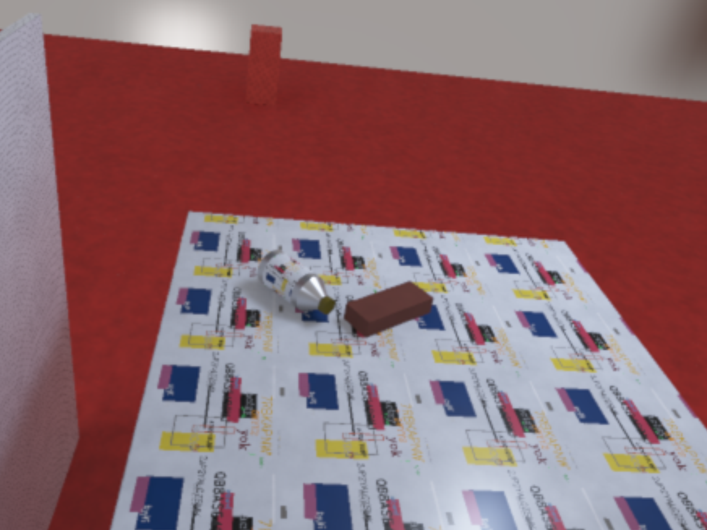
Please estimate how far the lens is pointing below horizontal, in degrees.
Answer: 31
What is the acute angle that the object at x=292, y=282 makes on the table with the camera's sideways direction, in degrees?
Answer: 43
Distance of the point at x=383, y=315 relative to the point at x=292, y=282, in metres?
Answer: 0.165
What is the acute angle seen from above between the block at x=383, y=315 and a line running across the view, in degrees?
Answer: 40
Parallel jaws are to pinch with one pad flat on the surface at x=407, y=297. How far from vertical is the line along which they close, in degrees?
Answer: 2
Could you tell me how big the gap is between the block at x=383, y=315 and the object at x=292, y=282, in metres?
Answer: 0.020
